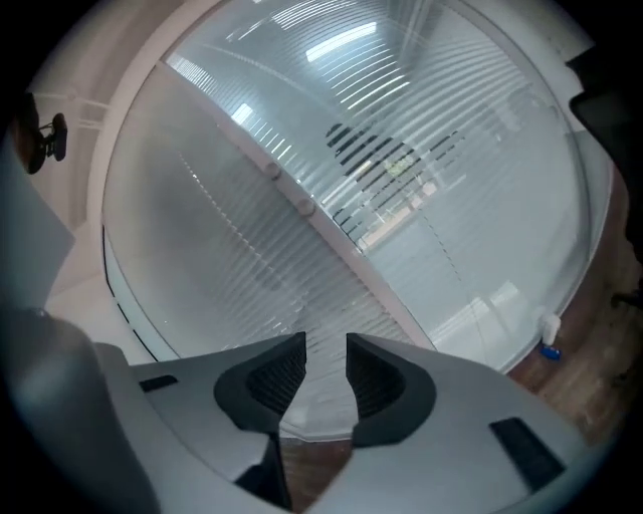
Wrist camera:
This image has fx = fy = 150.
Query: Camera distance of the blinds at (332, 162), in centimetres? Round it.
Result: 26 cm.
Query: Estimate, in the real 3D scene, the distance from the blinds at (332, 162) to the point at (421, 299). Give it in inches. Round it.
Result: 14 in.
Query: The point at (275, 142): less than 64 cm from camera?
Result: Yes.
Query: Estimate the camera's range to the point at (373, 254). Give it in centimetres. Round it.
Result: 30 cm.
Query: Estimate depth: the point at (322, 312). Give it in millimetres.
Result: 361 mm.
